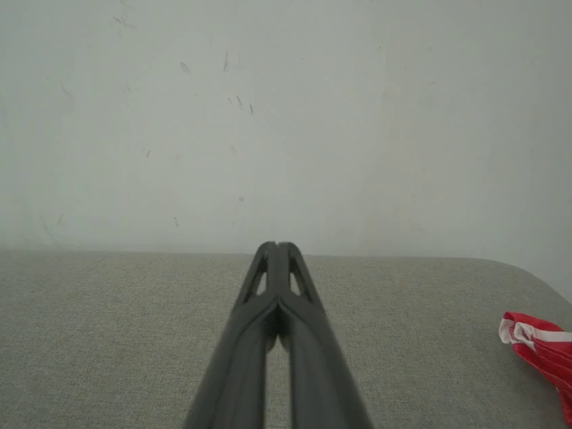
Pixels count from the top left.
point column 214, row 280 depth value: 42.0 centimeters
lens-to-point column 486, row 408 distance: 26.6 centimeters
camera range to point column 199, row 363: 29.4 centimeters
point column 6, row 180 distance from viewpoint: 59.0 centimeters
